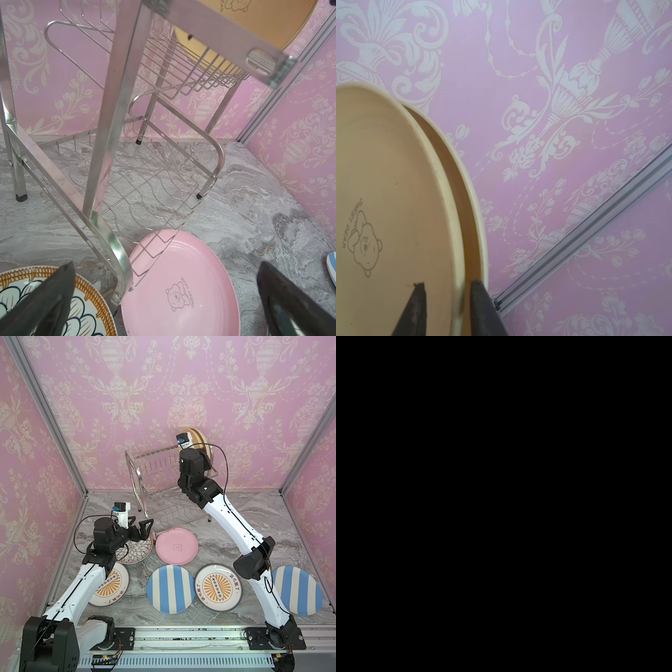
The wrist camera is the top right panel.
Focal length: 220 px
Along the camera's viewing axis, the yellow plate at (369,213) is 12.9 cm out.
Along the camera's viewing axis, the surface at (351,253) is 13.5 cm out.
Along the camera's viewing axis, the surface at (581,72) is 36.4 cm out.
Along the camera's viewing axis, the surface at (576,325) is 61.3 cm out.
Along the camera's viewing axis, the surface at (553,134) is 41.3 cm out.
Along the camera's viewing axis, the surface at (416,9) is 21.7 cm out.
